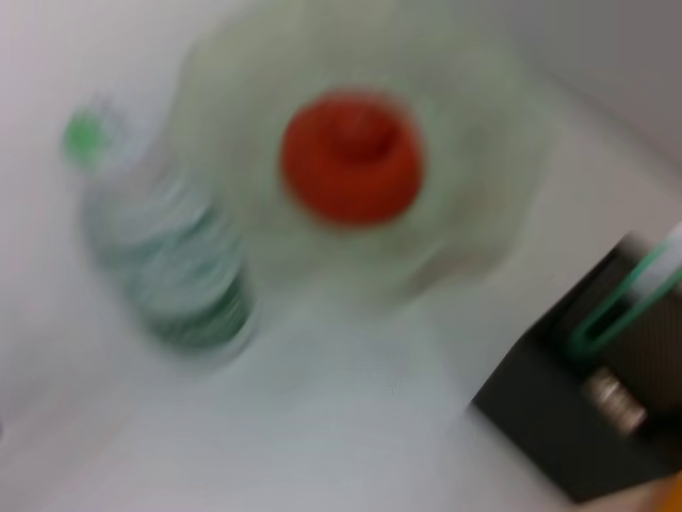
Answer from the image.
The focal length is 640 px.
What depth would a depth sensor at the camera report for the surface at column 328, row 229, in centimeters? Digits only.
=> 39
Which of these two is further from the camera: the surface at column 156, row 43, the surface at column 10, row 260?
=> surface at column 156, row 43
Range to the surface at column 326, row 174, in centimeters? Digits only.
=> 36
